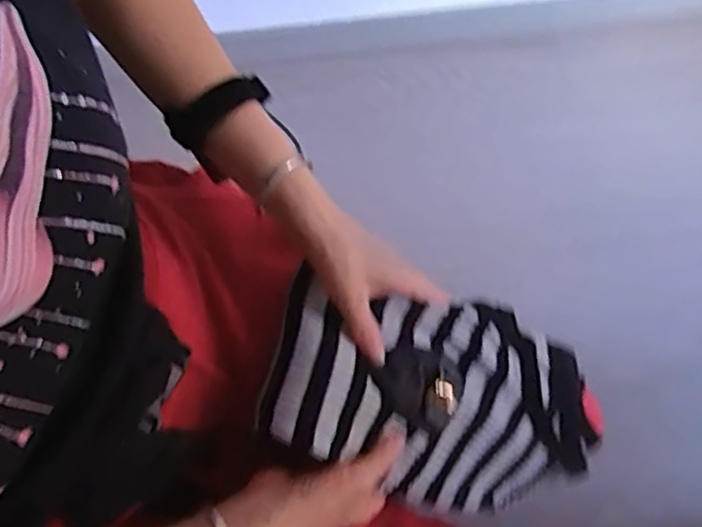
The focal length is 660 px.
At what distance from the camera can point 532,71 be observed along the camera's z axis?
4.292 ft

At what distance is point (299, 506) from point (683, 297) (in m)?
0.958

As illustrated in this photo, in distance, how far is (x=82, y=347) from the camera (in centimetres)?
32.6

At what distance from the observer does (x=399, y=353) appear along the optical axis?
50.6 centimetres

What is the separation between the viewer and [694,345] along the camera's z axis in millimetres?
1118

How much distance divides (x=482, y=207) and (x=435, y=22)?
0.383 meters

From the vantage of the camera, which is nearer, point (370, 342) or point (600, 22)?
point (370, 342)

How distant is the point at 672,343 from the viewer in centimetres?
112.5

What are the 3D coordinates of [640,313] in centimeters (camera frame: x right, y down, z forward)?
(50.7, 8.7, 115.0)

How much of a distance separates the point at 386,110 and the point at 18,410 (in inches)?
43.28

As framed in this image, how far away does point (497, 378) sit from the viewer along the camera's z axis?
1.765ft

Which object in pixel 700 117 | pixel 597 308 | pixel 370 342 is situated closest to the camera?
pixel 370 342

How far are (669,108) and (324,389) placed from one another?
1119mm

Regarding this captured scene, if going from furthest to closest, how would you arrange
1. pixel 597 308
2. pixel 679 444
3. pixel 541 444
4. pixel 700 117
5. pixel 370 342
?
pixel 700 117 > pixel 597 308 > pixel 679 444 > pixel 541 444 > pixel 370 342

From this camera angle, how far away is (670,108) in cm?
128.8

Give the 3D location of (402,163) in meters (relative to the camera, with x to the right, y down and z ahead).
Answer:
(0.101, -0.196, 1.288)

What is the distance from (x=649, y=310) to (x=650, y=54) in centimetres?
52.9

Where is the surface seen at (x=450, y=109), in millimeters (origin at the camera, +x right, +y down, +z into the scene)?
(195, -300, 1287)

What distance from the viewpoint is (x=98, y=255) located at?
1.030 ft

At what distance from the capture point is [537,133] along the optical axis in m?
1.281

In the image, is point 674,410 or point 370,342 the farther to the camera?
point 674,410

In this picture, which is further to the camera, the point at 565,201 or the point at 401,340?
the point at 565,201

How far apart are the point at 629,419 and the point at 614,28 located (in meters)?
0.768
